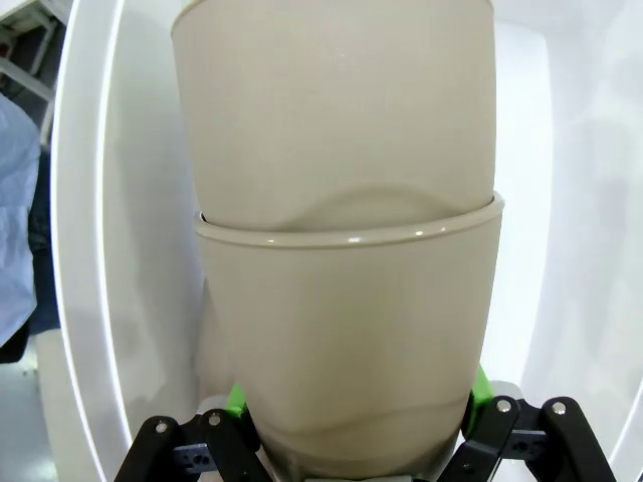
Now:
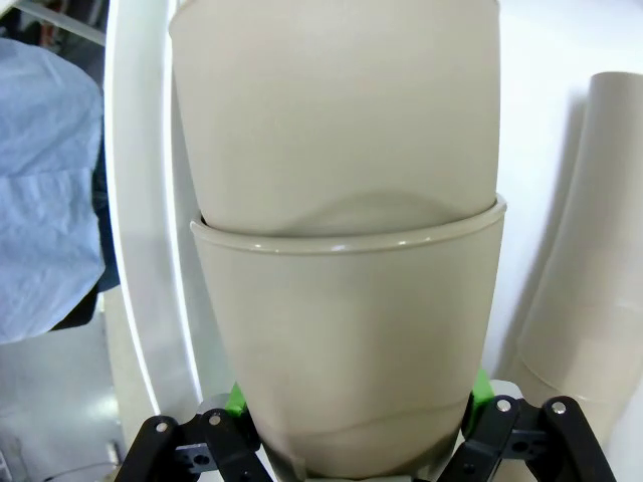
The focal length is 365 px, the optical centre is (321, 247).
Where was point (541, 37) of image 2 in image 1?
hidden
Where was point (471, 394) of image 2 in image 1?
on the gripper
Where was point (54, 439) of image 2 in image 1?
out of view
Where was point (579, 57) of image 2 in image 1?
hidden
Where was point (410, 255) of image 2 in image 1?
moved
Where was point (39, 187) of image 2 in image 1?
out of view
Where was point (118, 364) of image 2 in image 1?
[53, 423]
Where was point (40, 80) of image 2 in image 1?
out of view
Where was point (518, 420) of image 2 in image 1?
on the gripper
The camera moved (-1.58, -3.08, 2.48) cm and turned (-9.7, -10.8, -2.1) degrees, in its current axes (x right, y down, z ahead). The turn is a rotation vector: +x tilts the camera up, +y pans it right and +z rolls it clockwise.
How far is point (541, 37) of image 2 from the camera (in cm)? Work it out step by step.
Same point in image 1: hidden, so can't triangulate
Depth ≈ 17.9 cm
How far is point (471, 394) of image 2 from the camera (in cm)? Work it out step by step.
Same point in image 1: it moves with the camera, so can't triangulate
Depth ≈ 10.1 cm
